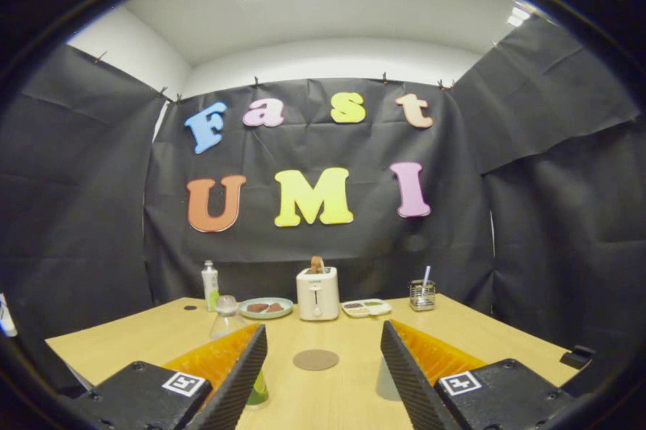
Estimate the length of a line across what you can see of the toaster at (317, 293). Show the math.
True size ≈ 12.7 cm
Edge pixels: (296, 295), (337, 292)
Size in pixels = √((337 − 296)² + (295 − 292)²) = 41 px
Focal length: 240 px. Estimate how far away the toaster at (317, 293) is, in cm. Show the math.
Depth = focal length × true size ÷ size in pixels = 240 × 12.7 ÷ 41 = 74.3 cm
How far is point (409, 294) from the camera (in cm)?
95.5
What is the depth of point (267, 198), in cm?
103.4
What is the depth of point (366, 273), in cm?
97.3
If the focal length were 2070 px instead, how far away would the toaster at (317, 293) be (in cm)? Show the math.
Depth = focal length × true size ÷ size in pixels = 2070 × 12.7 ÷ 41 = 641.2 cm
